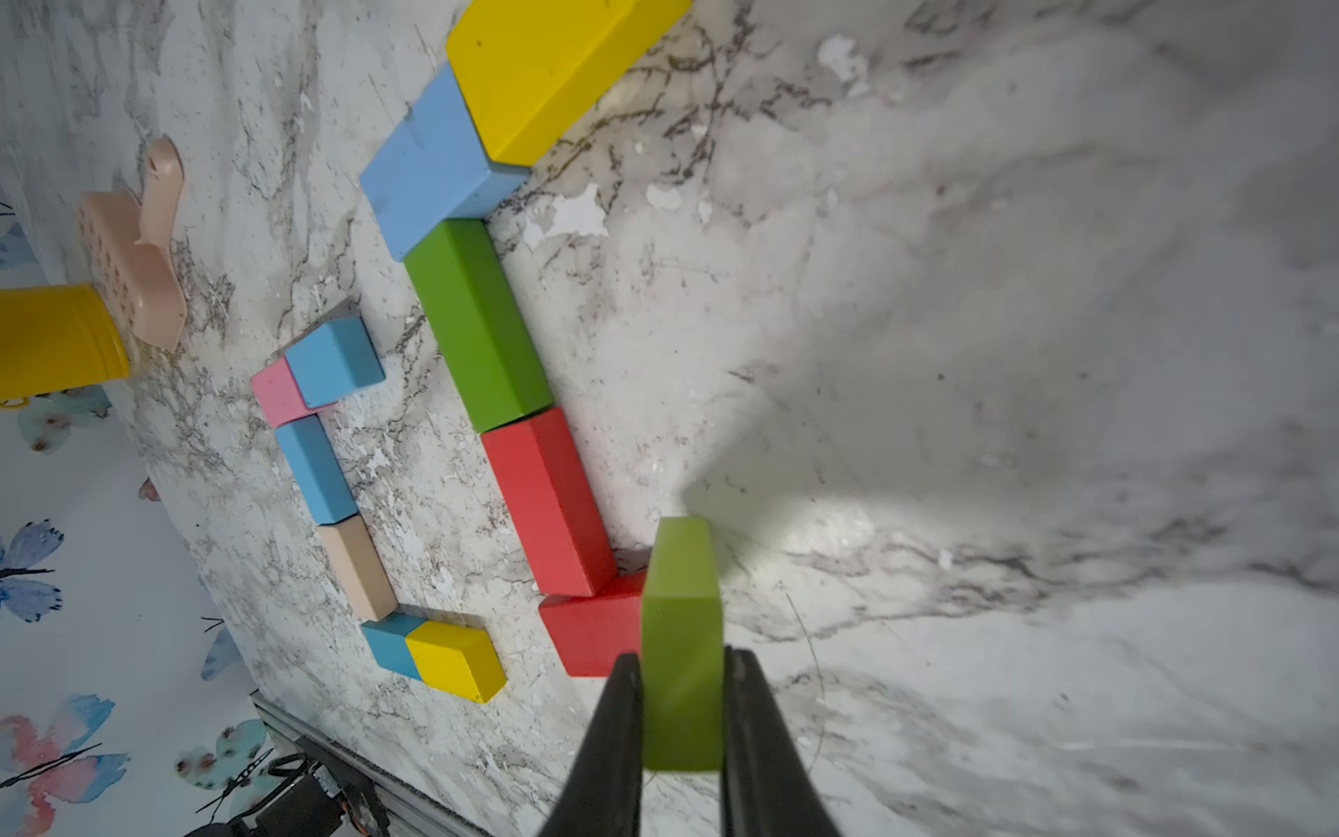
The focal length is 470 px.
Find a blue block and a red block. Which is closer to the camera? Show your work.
Blue block: pixel (304, 443), depth ≈ 26.1 cm
Red block: pixel (532, 448), depth ≈ 15.2 cm
Compare the depths: 15.2 < 26.1
Closer to the camera: red block
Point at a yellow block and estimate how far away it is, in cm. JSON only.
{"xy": [453, 652], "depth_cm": 23.4}
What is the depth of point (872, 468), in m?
0.11
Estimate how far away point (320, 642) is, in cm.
41.4
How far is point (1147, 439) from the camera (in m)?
0.08
